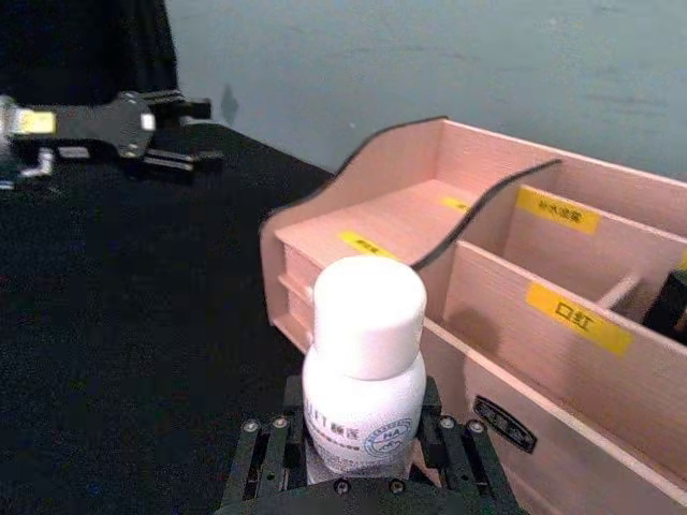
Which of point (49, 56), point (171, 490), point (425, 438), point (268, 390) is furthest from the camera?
point (49, 56)

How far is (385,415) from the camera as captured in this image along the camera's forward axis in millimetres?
123

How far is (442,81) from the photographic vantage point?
441 mm

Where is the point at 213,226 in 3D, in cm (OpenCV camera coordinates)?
(-14.4, -3.5, 47.6)

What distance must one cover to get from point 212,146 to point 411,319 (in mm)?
683

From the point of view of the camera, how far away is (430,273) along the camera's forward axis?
0.243 m

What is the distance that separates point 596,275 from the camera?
0.248 metres

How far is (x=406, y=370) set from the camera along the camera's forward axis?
0.412 feet

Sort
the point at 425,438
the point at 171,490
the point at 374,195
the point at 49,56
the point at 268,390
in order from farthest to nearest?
the point at 49,56, the point at 374,195, the point at 268,390, the point at 171,490, the point at 425,438

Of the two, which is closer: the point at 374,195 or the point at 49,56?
the point at 374,195

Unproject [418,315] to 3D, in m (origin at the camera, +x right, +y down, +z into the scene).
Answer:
(0.021, 0.016, 0.115)

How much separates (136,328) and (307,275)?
0.151 meters

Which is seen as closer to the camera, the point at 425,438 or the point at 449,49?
the point at 425,438

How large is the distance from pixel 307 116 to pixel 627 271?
0.501 metres

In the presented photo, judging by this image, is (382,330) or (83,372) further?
(83,372)

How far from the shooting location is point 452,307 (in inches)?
10.50

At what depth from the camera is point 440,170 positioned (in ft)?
1.251

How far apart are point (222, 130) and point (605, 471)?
0.794 metres

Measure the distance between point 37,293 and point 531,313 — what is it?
394mm

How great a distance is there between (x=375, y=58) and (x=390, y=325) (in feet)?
1.526

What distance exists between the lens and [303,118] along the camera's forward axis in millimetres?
642

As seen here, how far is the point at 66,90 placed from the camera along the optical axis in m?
0.814

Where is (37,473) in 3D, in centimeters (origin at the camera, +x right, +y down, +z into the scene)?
(-16.8, 12.0, 23.2)
